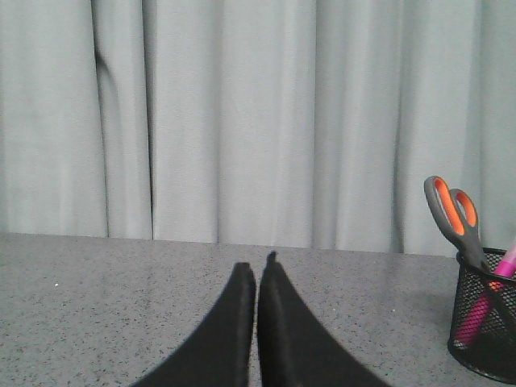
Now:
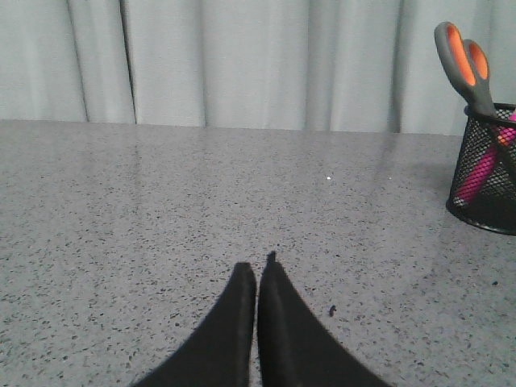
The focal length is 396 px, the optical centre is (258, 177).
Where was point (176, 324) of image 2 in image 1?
out of view
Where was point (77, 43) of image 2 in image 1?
[107, 168]
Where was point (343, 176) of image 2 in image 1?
[348, 307]
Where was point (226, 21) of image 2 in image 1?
[241, 150]
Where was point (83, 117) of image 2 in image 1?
[104, 232]
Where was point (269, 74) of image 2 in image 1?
[278, 197]
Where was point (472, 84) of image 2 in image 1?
[461, 233]
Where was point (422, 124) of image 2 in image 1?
[424, 245]
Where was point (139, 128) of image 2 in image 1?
[155, 244]
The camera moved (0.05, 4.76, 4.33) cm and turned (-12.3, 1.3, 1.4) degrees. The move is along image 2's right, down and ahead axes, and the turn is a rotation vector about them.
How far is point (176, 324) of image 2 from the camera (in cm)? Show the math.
Same point in image 1: out of view, so can't triangulate
Depth ≈ 22.7 cm
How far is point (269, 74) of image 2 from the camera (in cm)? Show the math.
Same point in image 1: (278, 197)
Lens distortion: small
Without the rotation = (278, 197) rotated by (12.3, -1.3, -1.4) degrees = (269, 111)
Parallax in y = 111 - 74 = 37 px
Pixels from centre = 111 - 177 = -66 px
Depth = (focal length * move down - pixels from centre * move ahead) / parallax = (396 * 4.76 - (-66) * 4.33) / 37 = (1884.96 - (-285.78)) / 37 = 2170.74 / 37 = 58.7 cm
